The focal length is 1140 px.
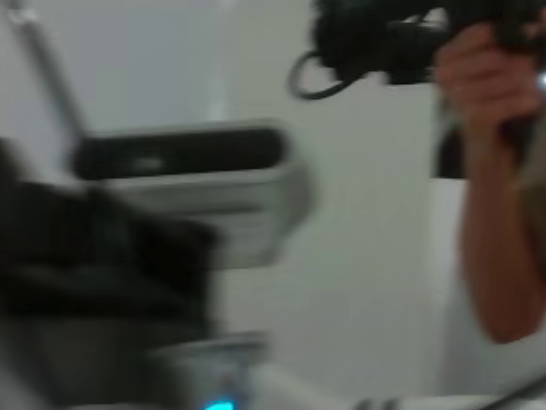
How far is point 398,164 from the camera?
1.745m

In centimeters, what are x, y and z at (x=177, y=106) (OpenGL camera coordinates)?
(-6.6, 6.9, -80.0)

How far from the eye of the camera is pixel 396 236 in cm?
170.6

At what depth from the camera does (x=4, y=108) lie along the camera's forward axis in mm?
787

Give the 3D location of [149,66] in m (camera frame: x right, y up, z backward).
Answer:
(-0.086, 0.097, -0.803)

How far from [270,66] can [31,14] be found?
3.659 ft

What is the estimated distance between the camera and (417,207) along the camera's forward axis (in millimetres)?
1725

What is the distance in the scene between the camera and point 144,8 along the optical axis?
2.657ft

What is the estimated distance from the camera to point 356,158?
1.741 meters

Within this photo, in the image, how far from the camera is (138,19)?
2.650ft

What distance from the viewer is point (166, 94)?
80.0 centimetres

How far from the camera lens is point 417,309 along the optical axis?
165.5cm

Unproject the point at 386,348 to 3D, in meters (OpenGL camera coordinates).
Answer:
(0.163, -0.206, -1.629)
